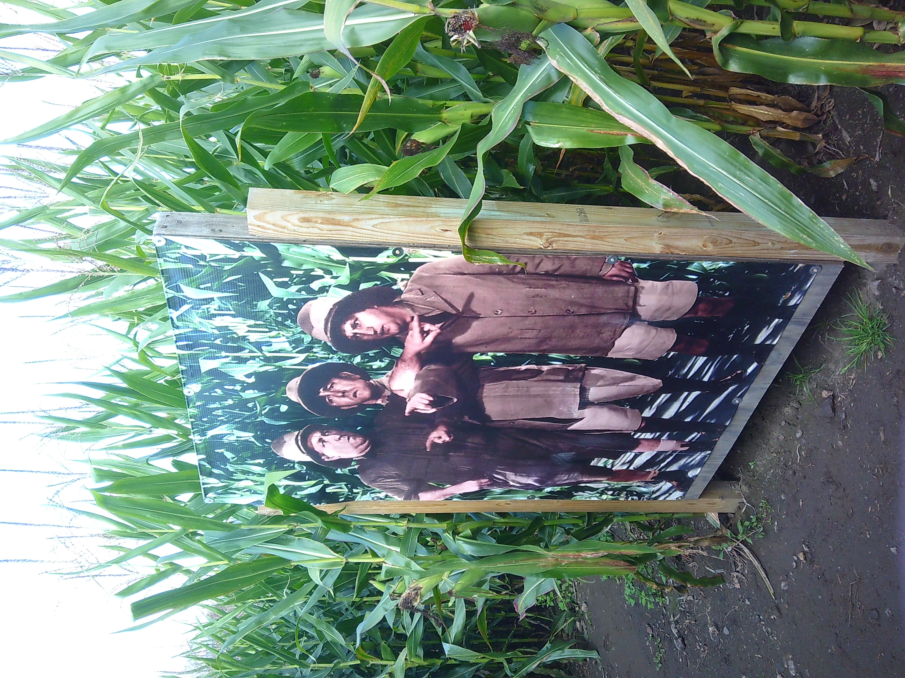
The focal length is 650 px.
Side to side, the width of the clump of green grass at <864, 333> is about 14 cm.
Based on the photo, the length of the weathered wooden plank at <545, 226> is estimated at 139 cm.
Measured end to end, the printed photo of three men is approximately 125 cm.
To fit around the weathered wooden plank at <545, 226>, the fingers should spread 8 cm.
